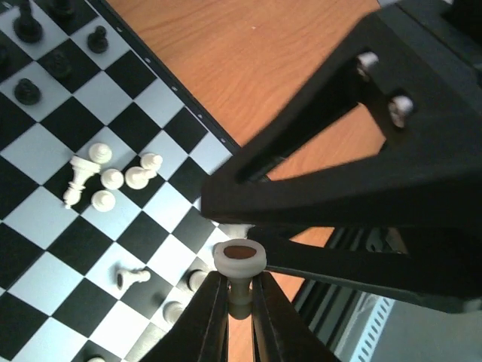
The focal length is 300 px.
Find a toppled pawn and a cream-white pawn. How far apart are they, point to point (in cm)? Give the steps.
Toppled pawn: at (98, 43), depth ≈ 22.3 cm
Cream-white pawn: at (138, 176), depth ≈ 22.9 cm
Gap across the image ≈ 10.6 cm
Depth gap = 22.9 - 22.3 = 0.6 cm
Total distance = √(gap across the image² + depth gap²) = √(10.6² + 0.6²) = 10.6 cm
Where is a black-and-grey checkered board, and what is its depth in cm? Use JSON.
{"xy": [65, 312], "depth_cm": 20.5}
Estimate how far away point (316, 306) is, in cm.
35.2
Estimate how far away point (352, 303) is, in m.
0.386
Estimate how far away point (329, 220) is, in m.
0.072
